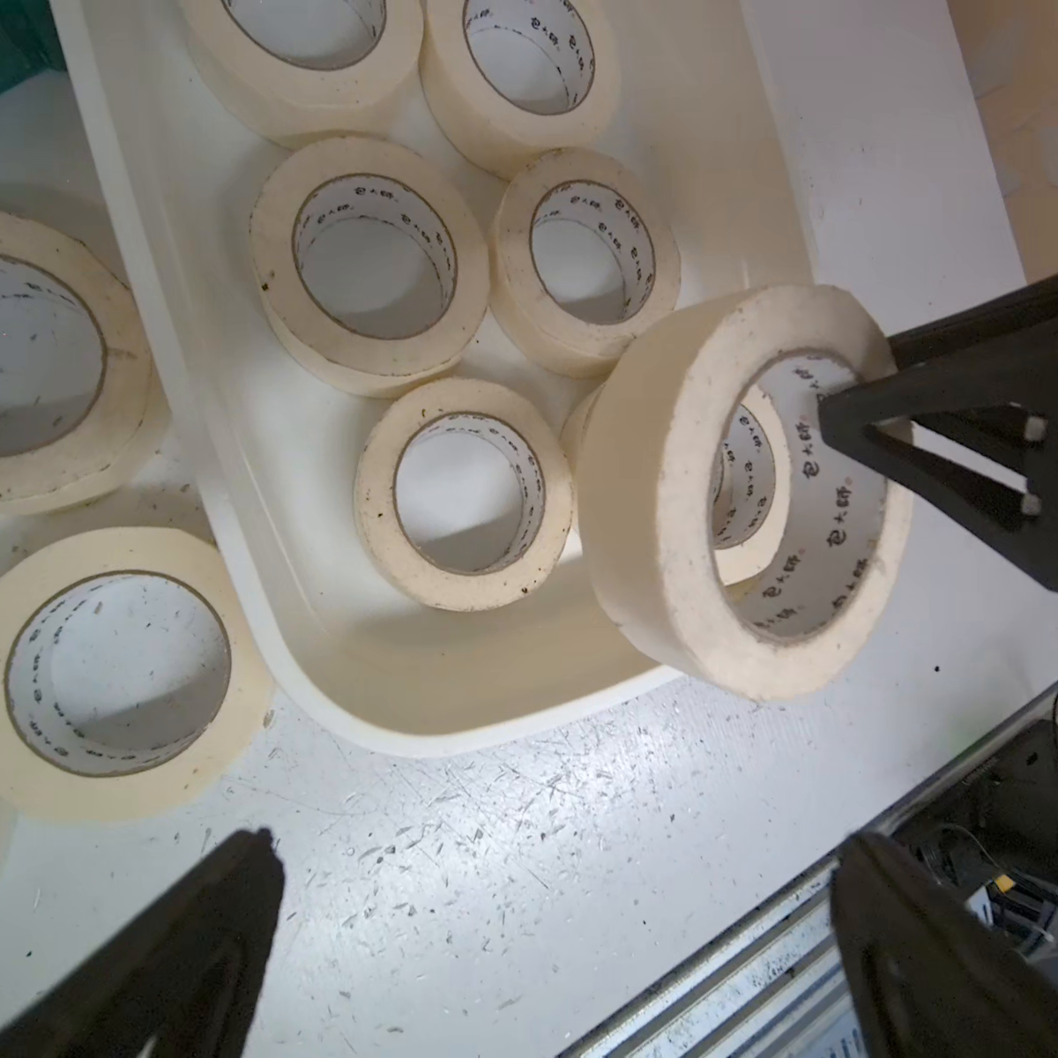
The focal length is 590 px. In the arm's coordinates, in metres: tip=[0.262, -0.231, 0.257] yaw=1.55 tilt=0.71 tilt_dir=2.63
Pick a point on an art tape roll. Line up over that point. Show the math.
Art tape roll: at (793, 339)
Spot straight below the gripper: (409, 709)
Gap right in the image ≈ 0.082 m
Gap up in the image ≈ 0.107 m
Image right, in the arm's axes = (cos(yaw), sin(yaw)) = (cos(1.55), sin(1.55)) = (0.021, 1.000)
Image up, in the arm's axes = (-sin(yaw), cos(yaw)) = (-1.000, 0.021)
Move = gap right * image right + gap up * image up = 0.082 * (0.021, 1.000) + 0.107 * (-1.000, 0.021) = (-0.105, 0.084) m
New position = tip + move = (0.262, -0.231) + (-0.105, 0.084) = (0.157, -0.147) m
Distance to move = sqrt((-0.105)^2 + 0.084^2) = 0.134 m
Lined up before moving (within 0.02 m)? 0.134 >= 0.02, so no
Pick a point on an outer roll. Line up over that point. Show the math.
Outer roll: at (582, 189)
Spot straight below the gripper: (409, 709)
Gap right in the image ≈ 0.096 m
Gap up in the image ≈ 0.271 m
Image right, in the arm's axes = (cos(yaw), sin(yaw)) = (cos(1.55), sin(1.55)) = (0.021, 1.000)
Image up, in the arm's axes = (-sin(yaw), cos(yaw)) = (-1.000, 0.021)
Move = gap right * image right + gap up * image up = 0.096 * (0.021, 1.000) + 0.271 * (-1.000, 0.021) = (-0.269, 0.102) m
New position = tip + move = (0.262, -0.231) + (-0.269, 0.102) = (-0.007, -0.129) m
Distance to move = sqrt((-0.269)^2 + 0.102^2) = 0.288 m
Lined up before moving (within 0.02 m)? 0.288 >= 0.02, so no
